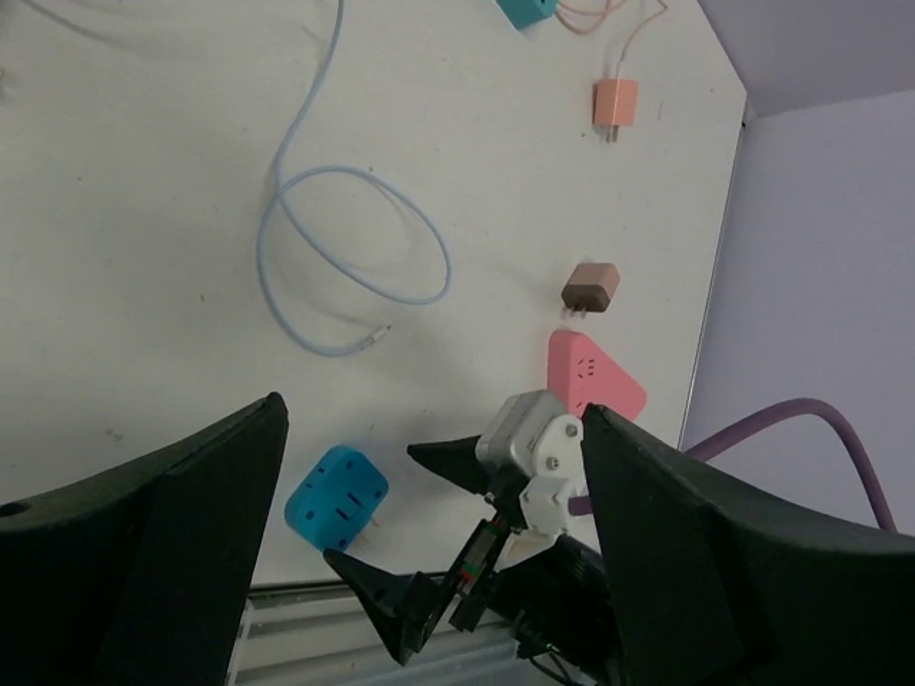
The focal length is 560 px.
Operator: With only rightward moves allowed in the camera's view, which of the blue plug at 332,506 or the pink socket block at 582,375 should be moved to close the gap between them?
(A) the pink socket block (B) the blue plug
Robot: B
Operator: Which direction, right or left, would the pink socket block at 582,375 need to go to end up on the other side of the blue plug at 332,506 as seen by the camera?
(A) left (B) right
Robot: A
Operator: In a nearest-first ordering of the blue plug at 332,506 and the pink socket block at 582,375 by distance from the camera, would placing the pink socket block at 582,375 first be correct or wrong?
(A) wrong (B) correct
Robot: A
